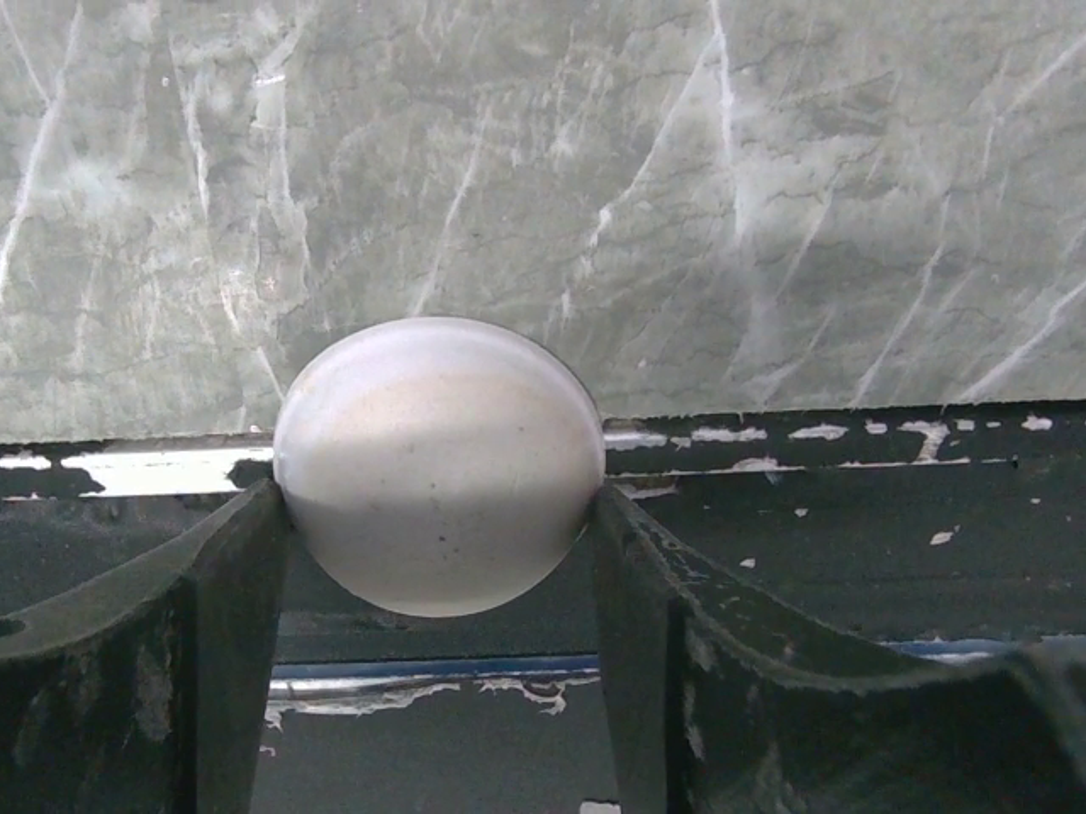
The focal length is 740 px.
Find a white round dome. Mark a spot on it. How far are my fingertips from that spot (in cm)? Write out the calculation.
Where the fingertips would meet: pixel (443, 497), depth: about 14.9 cm
White round dome: pixel (436, 428), depth: about 13.0 cm
Ahead = object depth - fingertip depth = 13.0 - 14.9 = -1.9 cm
Right of the fingertips: about 0.0 cm
Down from the fingertips: about -1.5 cm
Straight-line distance = sqrt(ahead^2 + right^2 + down^2) = sqrt((-1.9)^2 + 0.0^2 + (-1.5)^2) = 2.4 cm
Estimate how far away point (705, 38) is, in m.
0.11
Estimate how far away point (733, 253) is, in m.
0.13
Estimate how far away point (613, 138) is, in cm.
11.8
